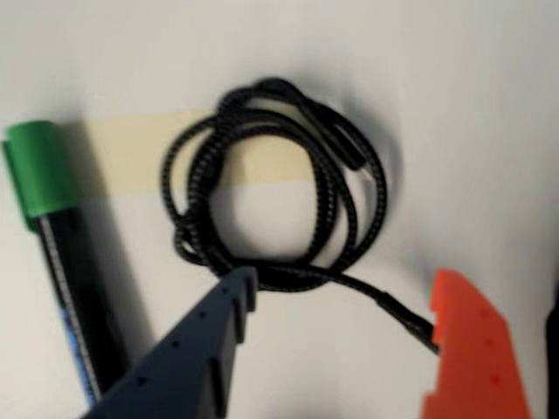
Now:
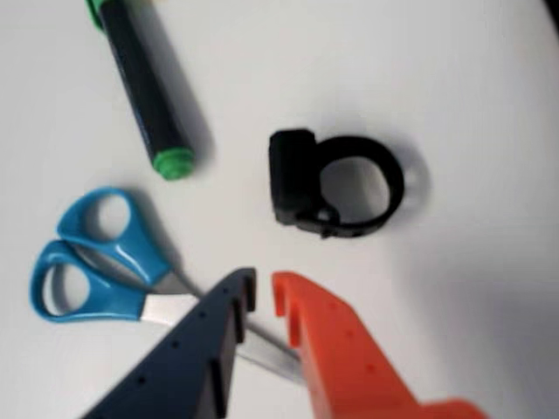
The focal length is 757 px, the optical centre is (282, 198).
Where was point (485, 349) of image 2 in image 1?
out of view
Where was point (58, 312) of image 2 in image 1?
out of view
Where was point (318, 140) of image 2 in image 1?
out of view
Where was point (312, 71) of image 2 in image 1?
[301, 349]
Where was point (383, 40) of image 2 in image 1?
[388, 333]
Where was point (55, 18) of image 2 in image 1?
[5, 222]
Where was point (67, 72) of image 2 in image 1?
[15, 292]
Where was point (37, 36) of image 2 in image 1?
out of view
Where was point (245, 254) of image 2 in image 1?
out of view
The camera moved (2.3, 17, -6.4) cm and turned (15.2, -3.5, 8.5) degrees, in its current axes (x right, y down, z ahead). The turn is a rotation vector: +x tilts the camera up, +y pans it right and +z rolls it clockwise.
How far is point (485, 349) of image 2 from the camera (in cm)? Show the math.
In image 1: out of view, so can't triangulate
Estimated depth ≈ 27.8 cm
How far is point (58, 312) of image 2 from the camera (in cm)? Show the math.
In image 1: out of view, so can't triangulate
Estimated depth ≈ 29.7 cm
